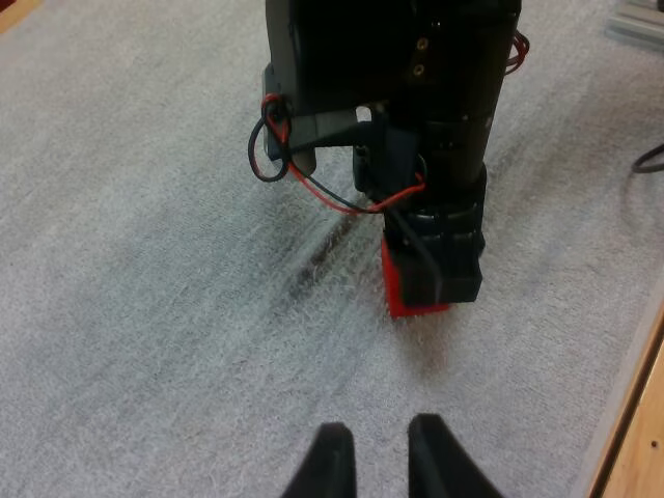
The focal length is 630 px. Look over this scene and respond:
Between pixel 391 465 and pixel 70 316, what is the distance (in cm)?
15.4

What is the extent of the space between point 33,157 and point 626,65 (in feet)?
1.060

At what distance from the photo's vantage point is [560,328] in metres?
0.269

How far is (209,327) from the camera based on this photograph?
0.274 meters

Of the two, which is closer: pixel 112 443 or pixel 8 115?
pixel 112 443

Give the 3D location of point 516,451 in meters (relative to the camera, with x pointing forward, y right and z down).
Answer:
(0.242, 0.065, 0.073)

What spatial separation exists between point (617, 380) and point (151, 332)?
195 millimetres

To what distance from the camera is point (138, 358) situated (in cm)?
26.8

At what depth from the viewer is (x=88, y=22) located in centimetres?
38.1

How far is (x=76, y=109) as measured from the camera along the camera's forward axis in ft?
1.130

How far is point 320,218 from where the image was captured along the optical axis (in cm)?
30.2

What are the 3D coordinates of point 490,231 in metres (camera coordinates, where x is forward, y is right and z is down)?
(0.296, 0.068, -0.013)

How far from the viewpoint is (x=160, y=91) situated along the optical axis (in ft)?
1.146

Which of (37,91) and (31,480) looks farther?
(37,91)

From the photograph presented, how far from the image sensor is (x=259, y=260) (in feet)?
0.955

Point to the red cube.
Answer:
[395,304]

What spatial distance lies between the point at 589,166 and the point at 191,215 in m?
0.197
